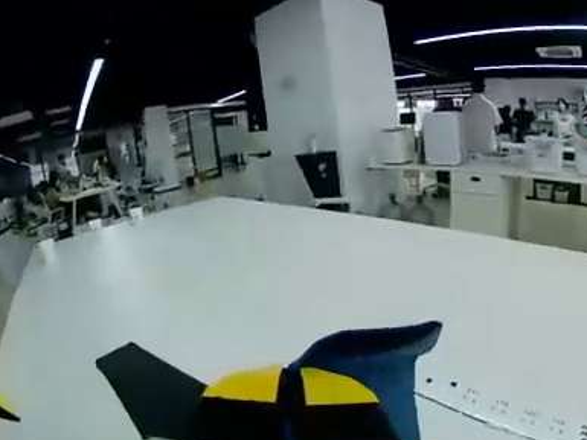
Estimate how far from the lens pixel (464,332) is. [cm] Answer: Around 44 cm
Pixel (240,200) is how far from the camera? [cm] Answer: Around 177 cm
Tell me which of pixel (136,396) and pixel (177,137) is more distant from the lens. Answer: Pixel (177,137)
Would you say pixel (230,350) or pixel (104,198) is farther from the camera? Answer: Pixel (104,198)
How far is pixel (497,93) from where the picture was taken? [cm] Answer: Around 503 cm
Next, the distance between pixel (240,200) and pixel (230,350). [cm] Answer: Around 135 cm
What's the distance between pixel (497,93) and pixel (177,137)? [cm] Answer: Around 633 cm
